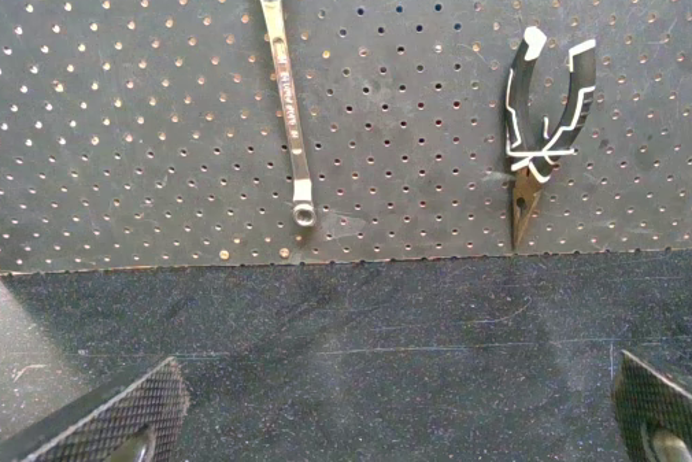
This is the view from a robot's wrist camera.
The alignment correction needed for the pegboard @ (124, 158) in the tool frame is 21.9 cm to the left and 3.8 cm down.
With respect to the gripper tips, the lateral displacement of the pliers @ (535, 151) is 9.0 cm to the right.
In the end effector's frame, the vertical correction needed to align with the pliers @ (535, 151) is 2.6 cm down.
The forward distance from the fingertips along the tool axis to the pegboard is 24.0 cm.
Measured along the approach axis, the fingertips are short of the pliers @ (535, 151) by 24.0 cm.
